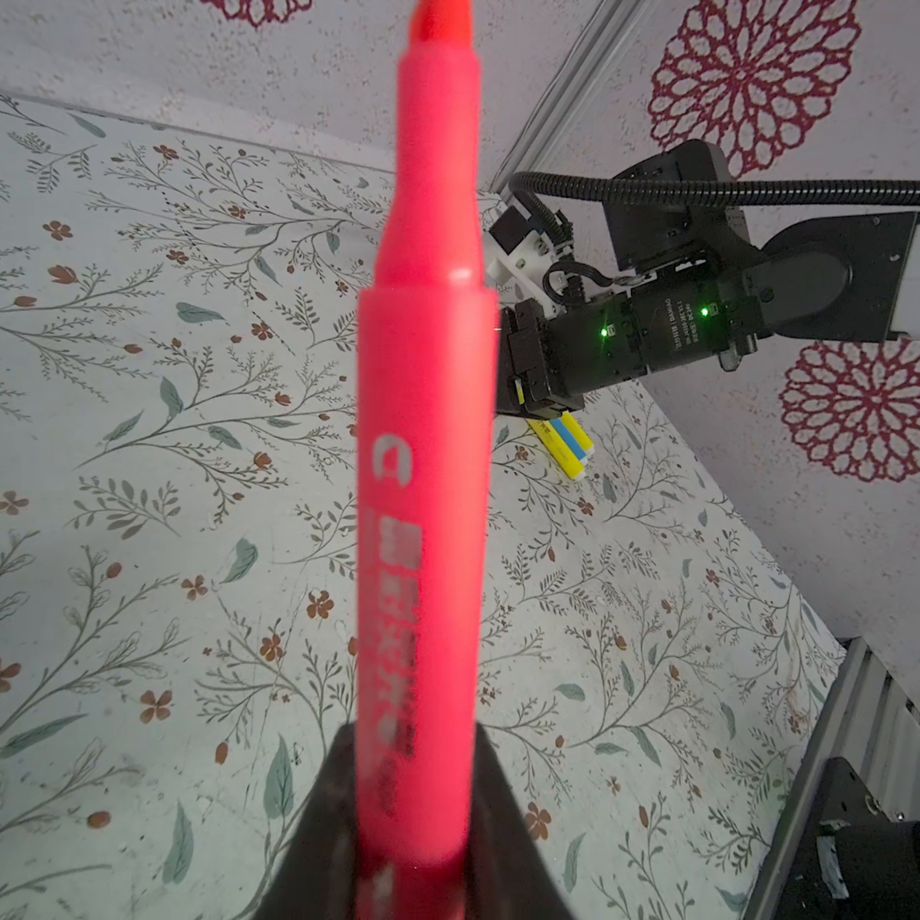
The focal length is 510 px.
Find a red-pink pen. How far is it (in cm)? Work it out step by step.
Position in the image: (429, 308)
Edges: (358, 457), (489, 461)
Size in pixels = √((489 − 358)² + (461 − 457)²) = 131 px
Real size ≈ 1.4 cm
Distance from the camera = focal length × real size ÷ size in pixels = 510 × 1.4 ÷ 131 = 5.5 cm
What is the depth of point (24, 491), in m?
0.26
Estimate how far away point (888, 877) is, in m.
0.34
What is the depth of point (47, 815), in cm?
19.9
